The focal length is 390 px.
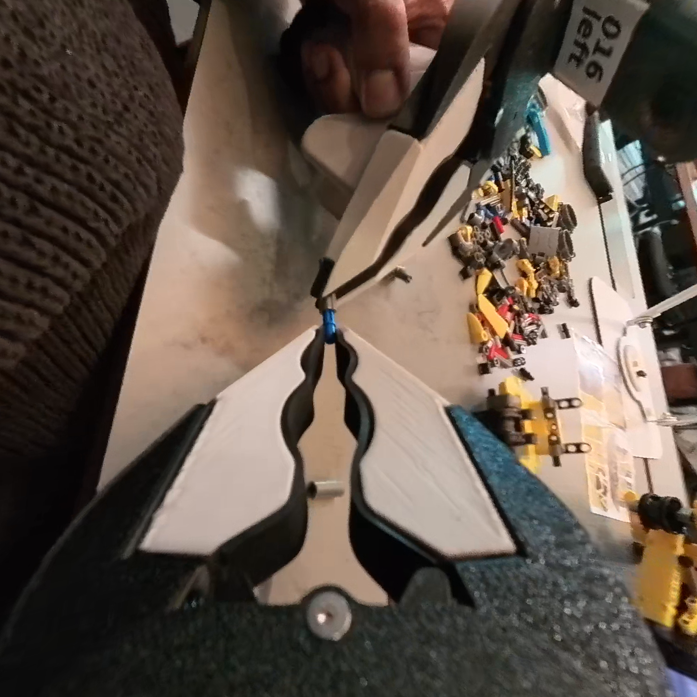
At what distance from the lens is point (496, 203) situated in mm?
359

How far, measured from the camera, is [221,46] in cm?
19.3

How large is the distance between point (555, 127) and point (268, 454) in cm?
64.9

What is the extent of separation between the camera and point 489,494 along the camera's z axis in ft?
0.239

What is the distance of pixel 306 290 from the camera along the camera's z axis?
0.629 feet

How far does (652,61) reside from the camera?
160 millimetres

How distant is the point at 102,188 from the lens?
0.080 m

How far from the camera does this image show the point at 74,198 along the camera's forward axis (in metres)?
0.073

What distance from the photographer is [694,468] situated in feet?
10.447

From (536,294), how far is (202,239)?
31.5 cm

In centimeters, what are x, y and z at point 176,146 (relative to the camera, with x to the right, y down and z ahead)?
(-5.1, -5.9, 11.6)

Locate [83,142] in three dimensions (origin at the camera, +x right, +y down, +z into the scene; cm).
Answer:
(-5.2, -4.0, 7.6)

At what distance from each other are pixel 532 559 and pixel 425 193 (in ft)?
0.521

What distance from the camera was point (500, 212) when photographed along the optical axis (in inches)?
13.78

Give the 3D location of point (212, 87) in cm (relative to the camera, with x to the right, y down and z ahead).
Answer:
(-6.3, -12.0, 18.4)
